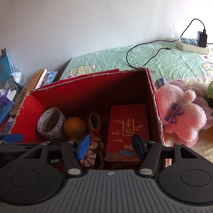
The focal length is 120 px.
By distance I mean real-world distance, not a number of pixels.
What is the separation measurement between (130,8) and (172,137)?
20.80 inches

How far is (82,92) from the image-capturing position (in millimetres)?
264

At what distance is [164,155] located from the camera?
0.268ft

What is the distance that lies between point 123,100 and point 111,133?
8.1 cm

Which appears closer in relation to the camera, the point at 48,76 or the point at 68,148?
the point at 68,148

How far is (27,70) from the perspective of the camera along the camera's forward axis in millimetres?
682

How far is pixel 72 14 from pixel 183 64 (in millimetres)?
526

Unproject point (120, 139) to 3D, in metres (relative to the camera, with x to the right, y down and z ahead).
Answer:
(0.027, 0.062, 0.223)

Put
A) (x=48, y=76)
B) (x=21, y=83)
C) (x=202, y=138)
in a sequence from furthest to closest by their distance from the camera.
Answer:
(x=21, y=83) → (x=48, y=76) → (x=202, y=138)

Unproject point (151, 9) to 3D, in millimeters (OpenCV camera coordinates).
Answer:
(196, -432, 390)

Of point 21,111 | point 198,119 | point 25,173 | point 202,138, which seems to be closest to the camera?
point 25,173

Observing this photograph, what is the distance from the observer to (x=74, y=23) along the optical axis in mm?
469

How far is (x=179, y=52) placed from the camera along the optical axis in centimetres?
41.6

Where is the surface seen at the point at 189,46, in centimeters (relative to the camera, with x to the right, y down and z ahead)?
(35.1, -25.9, 38.5)

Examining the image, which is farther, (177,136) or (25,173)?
(177,136)

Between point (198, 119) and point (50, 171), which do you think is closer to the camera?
point (50, 171)

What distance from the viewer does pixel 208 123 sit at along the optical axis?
152 mm

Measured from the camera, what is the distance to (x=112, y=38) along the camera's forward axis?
1.729 ft

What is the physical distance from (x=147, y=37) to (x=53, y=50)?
0.502 meters

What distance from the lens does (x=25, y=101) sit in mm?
256

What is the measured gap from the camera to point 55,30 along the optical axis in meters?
0.492

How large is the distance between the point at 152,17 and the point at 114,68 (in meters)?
0.317

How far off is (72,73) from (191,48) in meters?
0.542
